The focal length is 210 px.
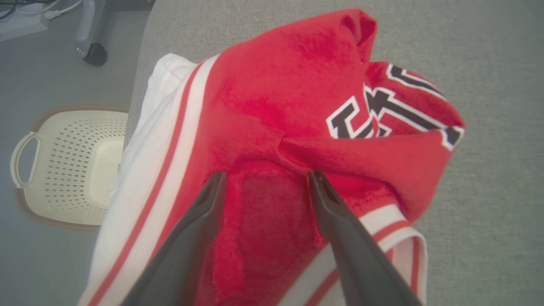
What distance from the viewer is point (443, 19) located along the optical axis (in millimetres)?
192

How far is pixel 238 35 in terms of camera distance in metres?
0.181

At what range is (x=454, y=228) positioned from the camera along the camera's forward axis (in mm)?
152

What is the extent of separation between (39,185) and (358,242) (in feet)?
2.080

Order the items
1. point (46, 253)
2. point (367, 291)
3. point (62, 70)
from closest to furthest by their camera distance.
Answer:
1. point (367, 291)
2. point (46, 253)
3. point (62, 70)

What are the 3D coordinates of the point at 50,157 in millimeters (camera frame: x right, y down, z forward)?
(-477, -12, 428)

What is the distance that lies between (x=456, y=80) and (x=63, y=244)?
81.7 centimetres

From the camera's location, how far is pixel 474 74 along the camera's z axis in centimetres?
17.8

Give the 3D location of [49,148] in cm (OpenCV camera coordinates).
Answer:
(-47.6, -3.0, 42.2)

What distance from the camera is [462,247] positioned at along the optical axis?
15.0 centimetres

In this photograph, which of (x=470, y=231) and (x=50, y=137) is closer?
(x=470, y=231)

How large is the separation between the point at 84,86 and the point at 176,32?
2.119 feet

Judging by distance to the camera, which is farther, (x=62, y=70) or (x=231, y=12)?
(x=62, y=70)

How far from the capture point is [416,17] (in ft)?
0.625

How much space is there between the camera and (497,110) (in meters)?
0.171

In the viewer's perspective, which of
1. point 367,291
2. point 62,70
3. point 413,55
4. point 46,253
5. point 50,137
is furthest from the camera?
point 62,70

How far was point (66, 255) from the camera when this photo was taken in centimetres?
49.6

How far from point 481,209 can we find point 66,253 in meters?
0.784

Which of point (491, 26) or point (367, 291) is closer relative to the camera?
point (367, 291)

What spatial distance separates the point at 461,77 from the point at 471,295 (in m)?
0.178

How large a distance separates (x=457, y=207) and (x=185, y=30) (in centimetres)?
26.8

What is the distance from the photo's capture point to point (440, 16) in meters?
0.193

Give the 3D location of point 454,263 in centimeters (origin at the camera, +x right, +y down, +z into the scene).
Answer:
(13.5, 7.4, 14.9)
